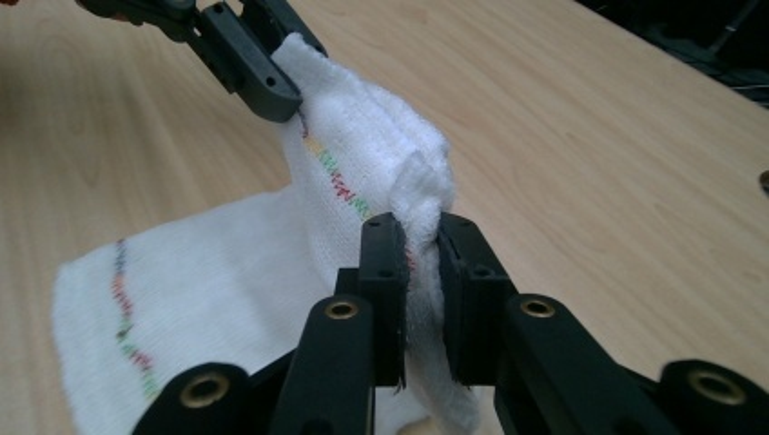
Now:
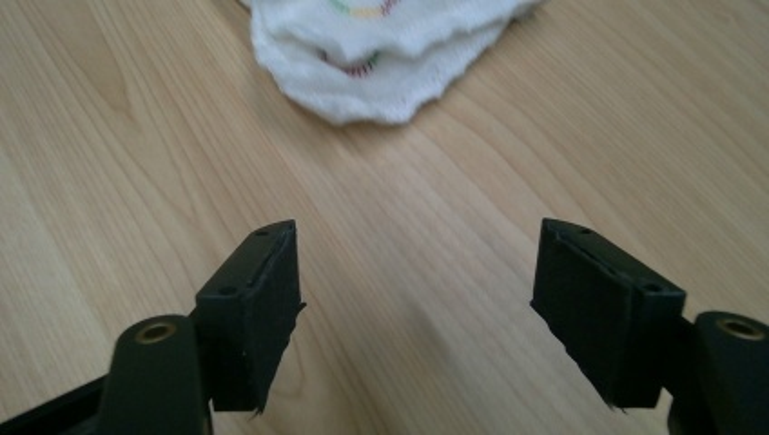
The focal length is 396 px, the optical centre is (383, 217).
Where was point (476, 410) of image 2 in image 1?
out of view
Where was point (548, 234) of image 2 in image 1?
on the gripper
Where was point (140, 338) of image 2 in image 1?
on the gripper
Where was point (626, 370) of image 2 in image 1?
on the gripper
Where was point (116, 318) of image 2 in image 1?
out of view
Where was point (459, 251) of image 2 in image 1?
out of view
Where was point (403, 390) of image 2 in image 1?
out of view
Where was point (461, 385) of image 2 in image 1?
out of view
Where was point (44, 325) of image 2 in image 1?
out of view
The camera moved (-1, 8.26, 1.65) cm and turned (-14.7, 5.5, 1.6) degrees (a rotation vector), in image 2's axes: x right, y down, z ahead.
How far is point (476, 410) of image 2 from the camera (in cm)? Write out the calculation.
In image 1: out of view, so can't triangulate
Depth ~ 12.8 cm
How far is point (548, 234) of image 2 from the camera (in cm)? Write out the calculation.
In image 1: it moves with the camera, so can't triangulate
Depth ~ 8.9 cm
